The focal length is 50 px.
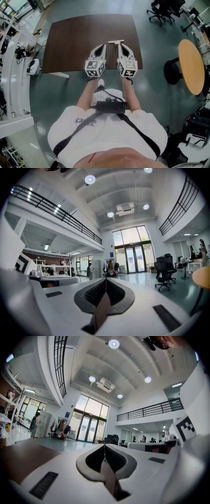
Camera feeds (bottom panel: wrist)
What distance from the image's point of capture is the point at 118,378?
3.62 metres

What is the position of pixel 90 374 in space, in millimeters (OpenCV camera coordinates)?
(-1233, -3975, 3389)

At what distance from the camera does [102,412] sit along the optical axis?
530.1 centimetres

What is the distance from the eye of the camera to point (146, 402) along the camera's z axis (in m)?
3.20

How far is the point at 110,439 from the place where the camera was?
1.94 m

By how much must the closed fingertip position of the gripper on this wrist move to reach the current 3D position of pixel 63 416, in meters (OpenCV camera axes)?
(-3.088, -0.297, 2.963)

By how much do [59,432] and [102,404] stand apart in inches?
186.15

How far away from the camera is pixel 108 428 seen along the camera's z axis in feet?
16.68

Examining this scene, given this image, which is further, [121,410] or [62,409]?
[121,410]

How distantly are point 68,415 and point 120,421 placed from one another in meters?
4.87

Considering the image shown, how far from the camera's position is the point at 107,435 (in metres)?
2.05

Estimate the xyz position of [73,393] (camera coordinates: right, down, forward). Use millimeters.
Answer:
(-2764, -2371, 3677)

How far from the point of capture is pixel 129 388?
14.402 feet

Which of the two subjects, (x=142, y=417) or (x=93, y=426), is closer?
(x=142, y=417)

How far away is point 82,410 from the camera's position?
423.3 cm

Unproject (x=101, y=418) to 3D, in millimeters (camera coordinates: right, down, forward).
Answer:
(-264, -170, 5173)

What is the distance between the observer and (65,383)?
263.8 cm

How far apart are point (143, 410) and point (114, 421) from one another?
10.076ft

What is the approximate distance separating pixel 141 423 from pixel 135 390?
11.891ft

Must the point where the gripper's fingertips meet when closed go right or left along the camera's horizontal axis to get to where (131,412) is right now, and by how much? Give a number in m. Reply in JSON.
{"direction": "right", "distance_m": 2.566}

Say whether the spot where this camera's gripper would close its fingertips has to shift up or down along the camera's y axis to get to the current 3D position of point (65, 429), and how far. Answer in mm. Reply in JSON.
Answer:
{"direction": "down", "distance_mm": 631}

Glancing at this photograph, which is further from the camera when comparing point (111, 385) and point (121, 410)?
point (121, 410)

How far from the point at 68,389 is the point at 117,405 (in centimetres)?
525.3

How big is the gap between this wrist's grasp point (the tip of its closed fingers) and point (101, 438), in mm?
5087

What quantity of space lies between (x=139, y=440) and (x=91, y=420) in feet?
22.11
